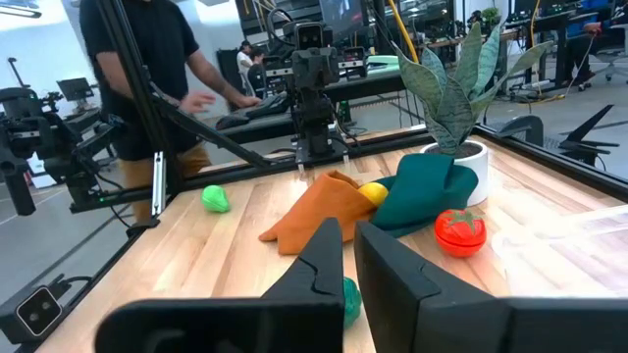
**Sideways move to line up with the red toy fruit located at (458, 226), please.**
About 0.15 m right, I think.

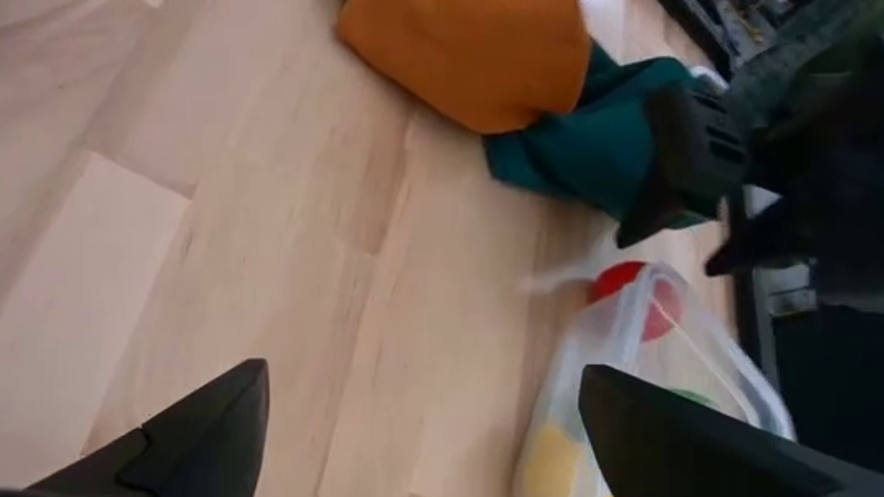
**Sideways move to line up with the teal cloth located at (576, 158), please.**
About 0.12 m right, I think.

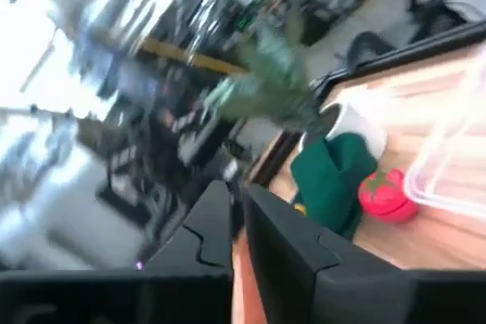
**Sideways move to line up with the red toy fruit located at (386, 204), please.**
About 0.17 m right, I think.

